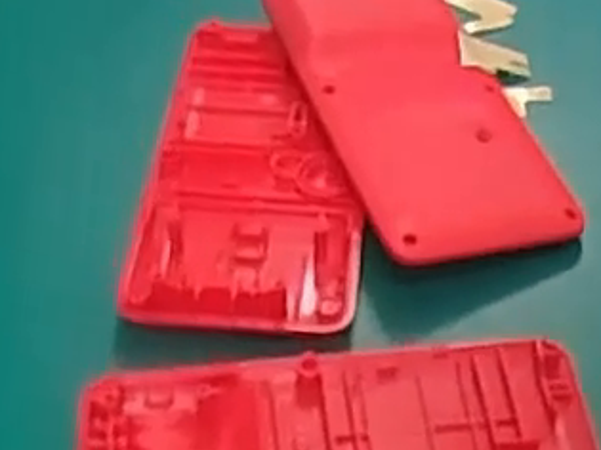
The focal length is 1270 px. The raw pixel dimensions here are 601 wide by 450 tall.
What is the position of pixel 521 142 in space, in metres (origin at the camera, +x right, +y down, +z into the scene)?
(0.066, -0.025, 0.376)

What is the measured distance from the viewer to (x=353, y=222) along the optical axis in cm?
35.3

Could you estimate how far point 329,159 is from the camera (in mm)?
365

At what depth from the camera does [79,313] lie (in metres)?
0.584

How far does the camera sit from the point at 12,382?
0.589 meters

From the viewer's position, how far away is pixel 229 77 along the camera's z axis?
398 millimetres

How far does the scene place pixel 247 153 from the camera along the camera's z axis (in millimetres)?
373

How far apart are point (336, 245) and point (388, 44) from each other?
7.4 cm

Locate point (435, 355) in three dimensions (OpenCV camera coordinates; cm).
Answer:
(3.5, 3.3, 32.7)

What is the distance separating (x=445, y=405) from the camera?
12.60 inches

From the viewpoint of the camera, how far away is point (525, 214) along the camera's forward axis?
13.76 inches

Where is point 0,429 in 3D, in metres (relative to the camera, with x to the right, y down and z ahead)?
(-0.131, 0.090, 0.589)

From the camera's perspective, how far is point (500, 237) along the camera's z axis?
0.343m
